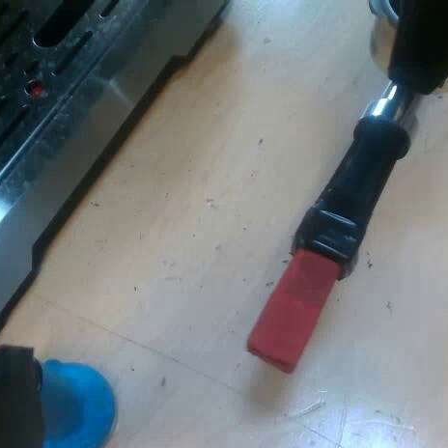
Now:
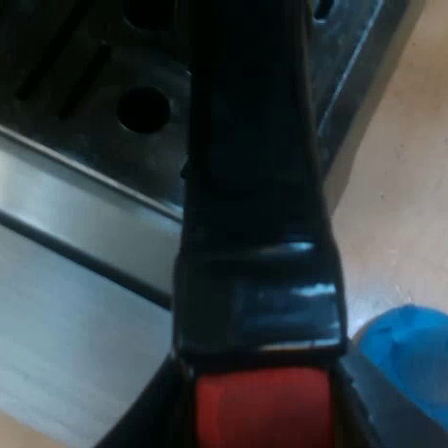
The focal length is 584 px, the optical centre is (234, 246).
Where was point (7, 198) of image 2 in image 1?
out of view
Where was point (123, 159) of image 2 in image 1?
out of view
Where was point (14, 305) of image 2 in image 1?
out of view
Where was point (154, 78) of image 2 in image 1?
out of view
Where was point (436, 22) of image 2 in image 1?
[153, 148]
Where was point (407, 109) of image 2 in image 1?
[116, 212]
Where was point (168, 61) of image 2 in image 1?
out of view
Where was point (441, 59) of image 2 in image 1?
[151, 174]
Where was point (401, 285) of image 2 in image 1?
[79, 347]
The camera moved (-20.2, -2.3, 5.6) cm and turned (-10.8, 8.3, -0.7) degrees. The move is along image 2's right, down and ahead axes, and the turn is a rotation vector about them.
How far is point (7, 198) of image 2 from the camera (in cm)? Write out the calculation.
Match in image 1: out of view, so can't triangulate
Depth by eye ≈ 20.0 cm
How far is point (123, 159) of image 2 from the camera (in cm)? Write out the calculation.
Match in image 1: out of view, so can't triangulate
Depth by eye ≈ 20.1 cm
